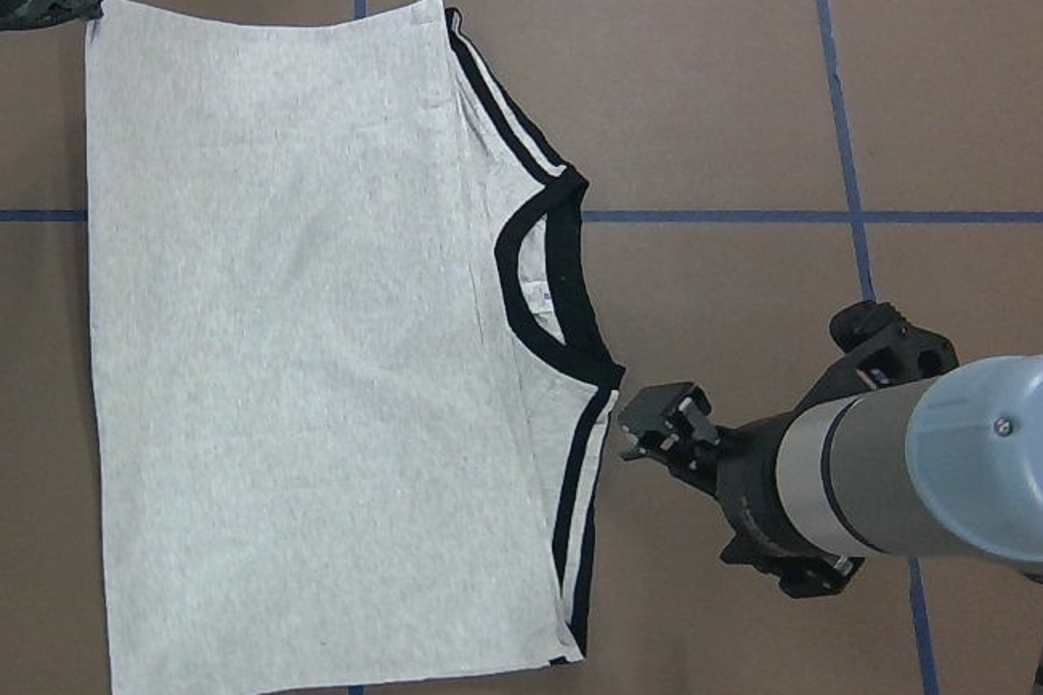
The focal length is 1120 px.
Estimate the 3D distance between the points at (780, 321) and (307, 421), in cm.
37.4
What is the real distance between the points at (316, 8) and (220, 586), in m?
0.501
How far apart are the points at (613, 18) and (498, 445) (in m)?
0.405
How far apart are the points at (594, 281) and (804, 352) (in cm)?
16.8
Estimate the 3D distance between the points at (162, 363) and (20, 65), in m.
0.303
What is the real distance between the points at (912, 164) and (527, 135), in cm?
31.9
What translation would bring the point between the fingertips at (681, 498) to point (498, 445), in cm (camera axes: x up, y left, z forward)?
2.5, 10.7, 10.3
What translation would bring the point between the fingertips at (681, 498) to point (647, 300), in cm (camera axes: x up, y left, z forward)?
13.3, -1.4, 15.6
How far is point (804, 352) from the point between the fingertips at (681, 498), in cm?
21.3
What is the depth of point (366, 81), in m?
0.928
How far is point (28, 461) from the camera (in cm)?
82.6
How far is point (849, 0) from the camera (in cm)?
98.0
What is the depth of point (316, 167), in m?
0.902
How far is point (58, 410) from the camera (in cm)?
83.9
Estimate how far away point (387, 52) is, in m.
0.931
